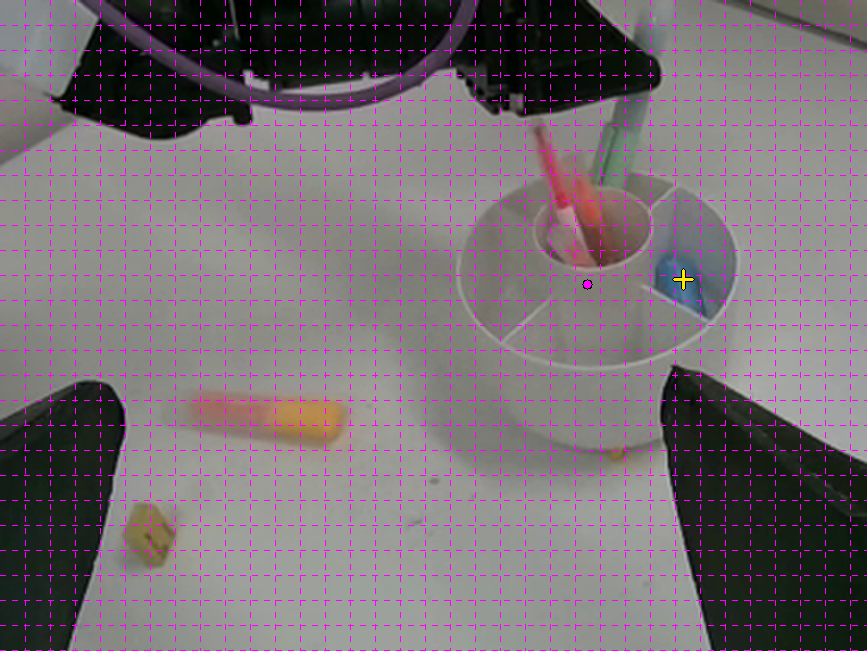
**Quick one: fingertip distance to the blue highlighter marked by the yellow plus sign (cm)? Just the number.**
39.5

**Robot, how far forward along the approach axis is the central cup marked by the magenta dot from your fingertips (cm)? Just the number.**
22.1

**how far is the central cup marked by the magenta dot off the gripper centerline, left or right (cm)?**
8.9 to the right

